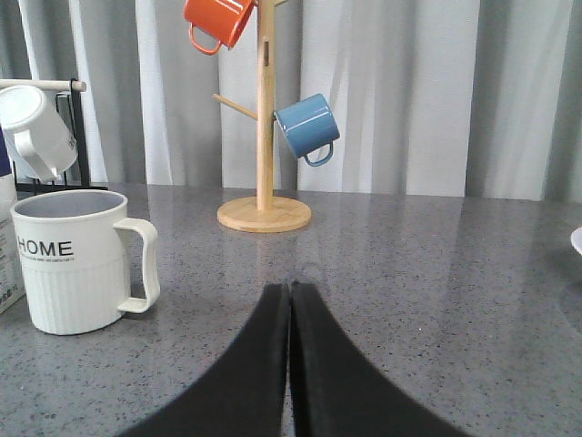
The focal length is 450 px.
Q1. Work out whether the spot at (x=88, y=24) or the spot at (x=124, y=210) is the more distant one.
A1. spot at (x=88, y=24)

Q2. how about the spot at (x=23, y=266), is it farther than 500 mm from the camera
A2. nope

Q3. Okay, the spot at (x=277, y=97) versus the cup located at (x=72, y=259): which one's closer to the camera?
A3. cup located at (x=72, y=259)

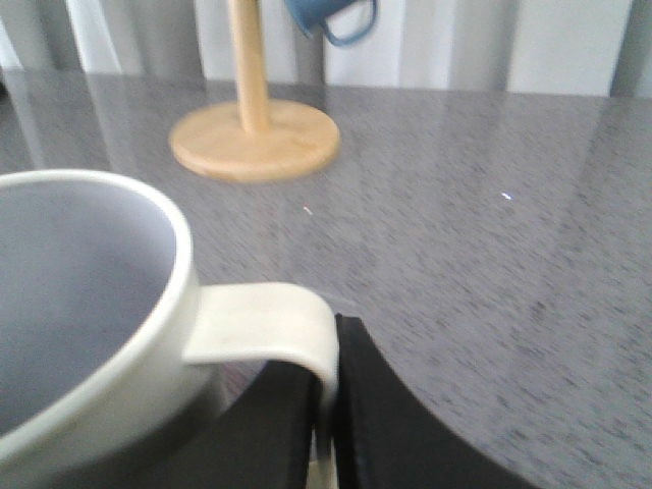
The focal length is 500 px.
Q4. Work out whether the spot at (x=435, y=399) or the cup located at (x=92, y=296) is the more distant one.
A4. spot at (x=435, y=399)

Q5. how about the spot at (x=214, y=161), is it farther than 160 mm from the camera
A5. yep

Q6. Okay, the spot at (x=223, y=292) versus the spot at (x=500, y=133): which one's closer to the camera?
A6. spot at (x=223, y=292)

